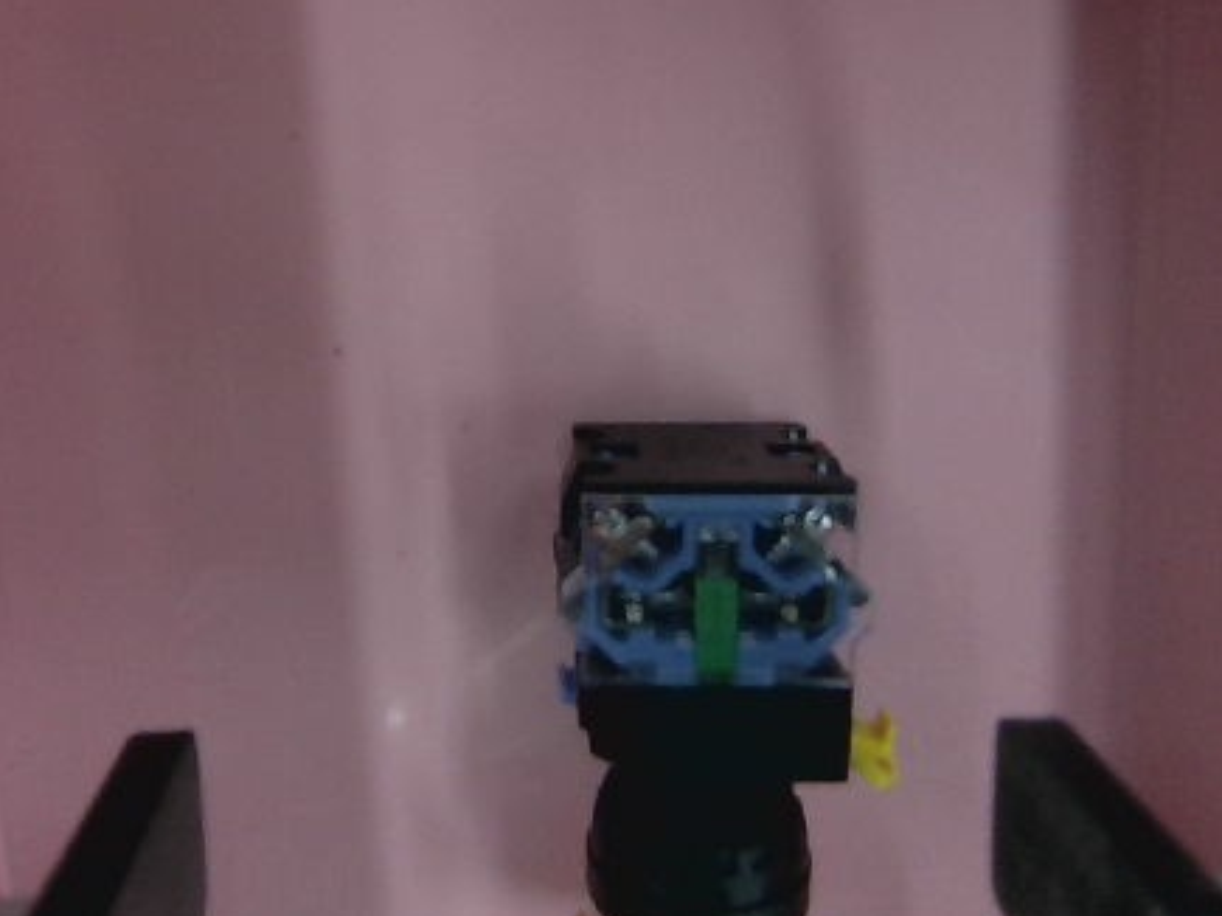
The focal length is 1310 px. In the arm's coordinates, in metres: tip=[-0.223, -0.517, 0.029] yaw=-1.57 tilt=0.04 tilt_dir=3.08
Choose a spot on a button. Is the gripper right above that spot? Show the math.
Button: at (709, 619)
Spot straight below the gripper: (589, 755)
Offset right in the image: about 0.014 m
Offset up in the image: about 0.019 m
Image right, in the arm's axes = (cos(yaw), sin(yaw)) = (cos(-1.57), sin(-1.57)) = (0.001, -1.000)
Image up, in the arm's axes = (-sin(yaw), cos(yaw)) = (1.000, 0.001)
Move = offset right * image right + offset up * image up = 0.014 * (0.001, -1.000) + 0.019 * (1.000, 0.001) = (0.019, -0.014) m
Goal = tip + move = (-0.223, -0.517) + (0.019, -0.014) = (-0.204, -0.531) m
Length of the move = sqrt(0.019^2 + (-0.014)^2) = 0.024 m
Lined up (within 0.02 m)? 0.024 >= 0.02, so no
